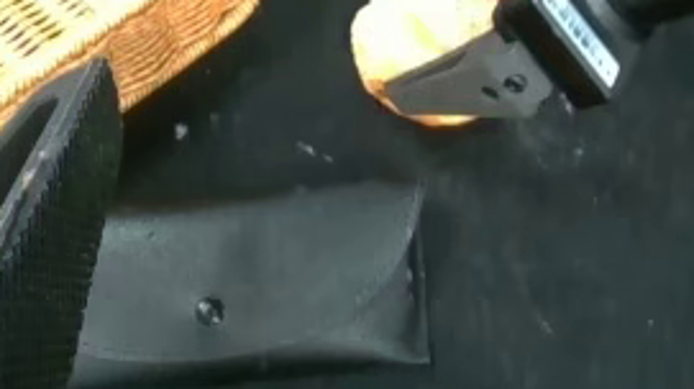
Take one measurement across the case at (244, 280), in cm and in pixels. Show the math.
Real size: about 5.8 cm
Opposite edges: (238, 204), (252, 365)
Size in the image = sqrt((252 - 238)^2 + (365 - 204)^2) = 162 px
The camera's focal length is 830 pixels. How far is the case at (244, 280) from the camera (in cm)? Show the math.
Depth = focal length * real size / size in the image = 830 * 5.8 / 162 = 29.7 cm
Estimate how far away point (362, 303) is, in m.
0.305
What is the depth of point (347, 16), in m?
0.403
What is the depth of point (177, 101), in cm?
37.0
